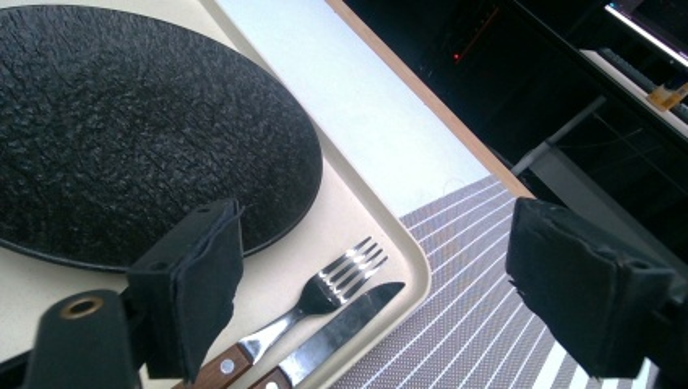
<question>I'd like the distance from the camera to the fork at pixel x=325, y=294. Tell me briefly.</question>
<answer>0.208 m from the camera.</answer>
<question>Could you figure out which of the knife at pixel x=344, y=326 and the point at x=487, y=85 is farther away? Answer in a sentence.</question>
<answer>That's the point at x=487, y=85.</answer>
<question>Tell me if the point at x=435, y=367 is nearer to the camera than 0.3 m.</question>
<answer>Yes.</answer>
<question>How much distance separates the camera from the point at x=164, y=261? Answer in a sentence.</question>
<answer>It's roughly 0.064 m from the lens.</answer>
<question>Range to the point at x=299, y=339? Answer in a sentence.</question>
<answer>It's about 0.186 m away.</answer>
